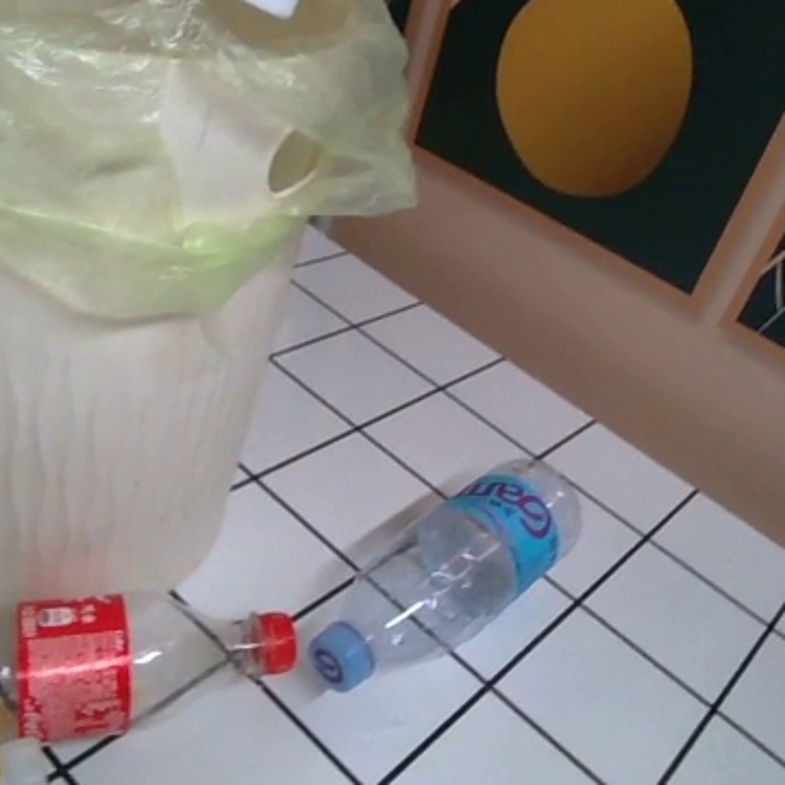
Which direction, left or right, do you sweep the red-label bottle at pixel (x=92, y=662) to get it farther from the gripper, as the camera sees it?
left
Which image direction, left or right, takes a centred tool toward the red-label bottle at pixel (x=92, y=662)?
left
